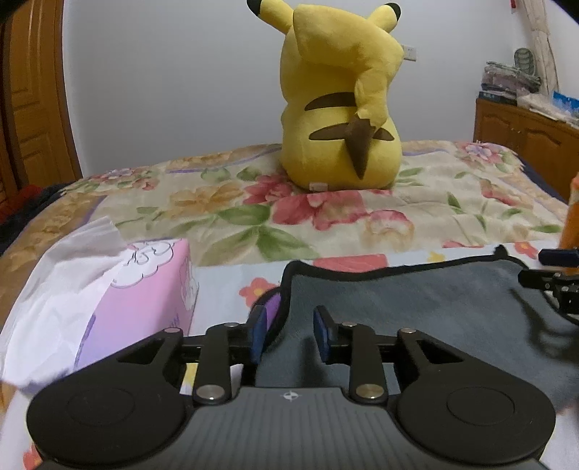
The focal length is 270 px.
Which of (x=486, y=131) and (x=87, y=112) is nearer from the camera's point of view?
(x=87, y=112)

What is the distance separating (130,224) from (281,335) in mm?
354

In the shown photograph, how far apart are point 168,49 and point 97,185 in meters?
1.016

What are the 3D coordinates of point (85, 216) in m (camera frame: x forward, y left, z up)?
(0.389, 0.386, 0.064)

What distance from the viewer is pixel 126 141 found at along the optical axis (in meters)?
1.228

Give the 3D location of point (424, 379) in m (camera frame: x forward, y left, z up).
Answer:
(0.061, -0.036, -0.035)

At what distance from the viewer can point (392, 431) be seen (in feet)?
0.147

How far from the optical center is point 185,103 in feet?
3.872

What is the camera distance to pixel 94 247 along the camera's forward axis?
15.8cm

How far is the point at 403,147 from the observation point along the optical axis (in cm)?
69.0

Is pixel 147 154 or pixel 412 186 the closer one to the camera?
pixel 412 186

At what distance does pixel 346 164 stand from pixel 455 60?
61.01 inches

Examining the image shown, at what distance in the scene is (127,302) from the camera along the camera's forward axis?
0.454 feet

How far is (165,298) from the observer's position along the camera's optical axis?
152mm

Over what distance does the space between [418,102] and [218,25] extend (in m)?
1.193

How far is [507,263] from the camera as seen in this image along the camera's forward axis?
9.16 inches

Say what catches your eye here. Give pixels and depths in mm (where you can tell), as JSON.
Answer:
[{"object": "wooden cabinet", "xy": [525, 145]}, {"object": "large yellow plush toy", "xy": [340, 101], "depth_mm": 393}, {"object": "grey towel", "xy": [416, 307], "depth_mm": 196}, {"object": "pink tissue box", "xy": [145, 297], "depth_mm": 146}]

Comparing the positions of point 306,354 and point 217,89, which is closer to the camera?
point 306,354
